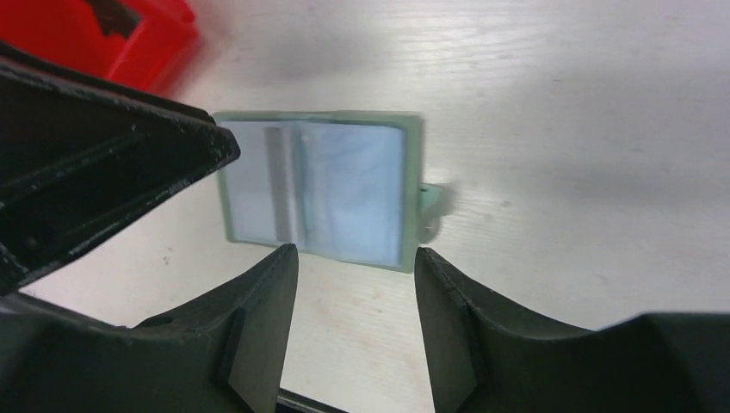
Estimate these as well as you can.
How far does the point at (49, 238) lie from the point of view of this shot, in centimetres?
11.8 centimetres or so.
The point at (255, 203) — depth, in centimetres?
About 29.4 centimetres from the camera.
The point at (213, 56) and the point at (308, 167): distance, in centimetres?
Around 10.8 centimetres.
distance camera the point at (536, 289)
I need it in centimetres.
About 22.8 centimetres from the camera.
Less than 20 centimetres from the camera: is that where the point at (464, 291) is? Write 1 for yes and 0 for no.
1
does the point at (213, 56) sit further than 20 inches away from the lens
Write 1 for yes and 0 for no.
0
